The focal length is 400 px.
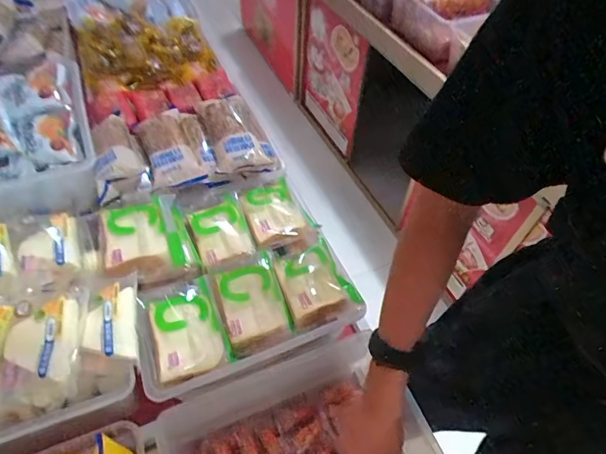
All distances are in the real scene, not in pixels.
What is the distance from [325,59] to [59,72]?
105.8cm

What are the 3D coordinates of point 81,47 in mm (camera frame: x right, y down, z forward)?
(-402, -326, 731)

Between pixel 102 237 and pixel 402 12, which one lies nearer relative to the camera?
pixel 102 237

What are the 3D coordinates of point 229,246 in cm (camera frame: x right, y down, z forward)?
(-10.6, 2.9, 58.4)

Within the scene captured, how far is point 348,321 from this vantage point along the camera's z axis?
52.9 cm

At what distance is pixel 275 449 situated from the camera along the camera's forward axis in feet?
1.712

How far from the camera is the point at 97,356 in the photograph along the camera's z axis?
0.458m

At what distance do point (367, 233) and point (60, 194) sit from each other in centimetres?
129.6

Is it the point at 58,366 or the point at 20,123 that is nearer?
the point at 58,366

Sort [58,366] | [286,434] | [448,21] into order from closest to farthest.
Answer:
[58,366] < [286,434] < [448,21]

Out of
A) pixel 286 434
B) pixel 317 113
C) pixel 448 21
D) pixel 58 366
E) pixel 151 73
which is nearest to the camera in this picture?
pixel 58 366

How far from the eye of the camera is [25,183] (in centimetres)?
51.1

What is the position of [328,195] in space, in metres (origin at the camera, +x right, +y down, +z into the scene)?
(0.110, -0.133, 1.716)

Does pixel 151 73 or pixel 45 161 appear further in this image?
pixel 151 73

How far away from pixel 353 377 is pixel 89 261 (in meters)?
0.405

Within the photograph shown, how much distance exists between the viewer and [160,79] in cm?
77.4

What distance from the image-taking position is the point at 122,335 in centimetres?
46.4

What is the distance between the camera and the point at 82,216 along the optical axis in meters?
0.570

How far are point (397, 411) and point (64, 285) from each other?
1.419ft

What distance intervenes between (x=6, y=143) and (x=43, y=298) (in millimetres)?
232

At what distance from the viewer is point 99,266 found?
0.545 m

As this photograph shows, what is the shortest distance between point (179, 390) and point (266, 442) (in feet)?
0.489

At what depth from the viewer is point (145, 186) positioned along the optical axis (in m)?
0.601
